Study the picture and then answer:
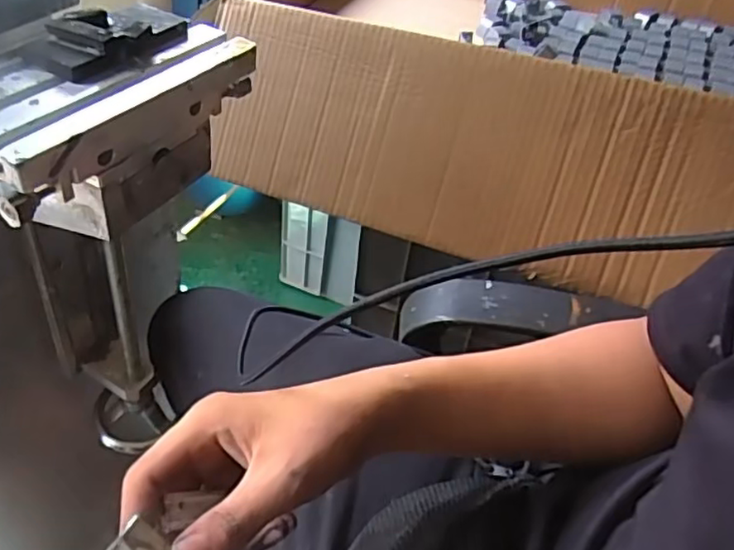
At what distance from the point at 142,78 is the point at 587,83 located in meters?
0.394

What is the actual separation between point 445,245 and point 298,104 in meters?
0.211

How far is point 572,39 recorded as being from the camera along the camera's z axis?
2.650 feet

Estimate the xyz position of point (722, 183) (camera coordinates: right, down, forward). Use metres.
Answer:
(0.294, -0.082, 0.565)

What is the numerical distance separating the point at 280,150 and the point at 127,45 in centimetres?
28.8

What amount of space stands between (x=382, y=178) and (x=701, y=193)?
0.272 m

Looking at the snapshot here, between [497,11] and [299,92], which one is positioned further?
[497,11]

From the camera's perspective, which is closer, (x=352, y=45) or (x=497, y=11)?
(x=352, y=45)

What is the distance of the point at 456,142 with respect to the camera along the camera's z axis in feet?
1.969

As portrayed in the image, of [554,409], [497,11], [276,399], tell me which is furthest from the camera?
[497,11]

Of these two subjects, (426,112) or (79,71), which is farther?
(426,112)

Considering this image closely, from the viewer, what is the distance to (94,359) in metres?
0.638

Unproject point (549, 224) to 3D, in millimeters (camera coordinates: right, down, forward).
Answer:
(165, -51, 605)

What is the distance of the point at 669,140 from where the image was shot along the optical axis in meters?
0.567

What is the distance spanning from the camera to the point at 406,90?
608 mm

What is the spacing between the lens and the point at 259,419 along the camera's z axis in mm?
330

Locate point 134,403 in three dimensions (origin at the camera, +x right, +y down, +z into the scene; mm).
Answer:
(-239, 128, 631)

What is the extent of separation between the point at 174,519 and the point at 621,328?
0.312 meters

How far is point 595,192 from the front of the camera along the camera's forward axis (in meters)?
0.590

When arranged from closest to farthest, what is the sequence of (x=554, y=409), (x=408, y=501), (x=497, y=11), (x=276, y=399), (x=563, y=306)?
(x=276, y=399)
(x=554, y=409)
(x=408, y=501)
(x=563, y=306)
(x=497, y=11)

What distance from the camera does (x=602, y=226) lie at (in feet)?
1.946

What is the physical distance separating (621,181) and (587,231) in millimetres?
52

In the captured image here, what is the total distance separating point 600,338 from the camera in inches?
17.58
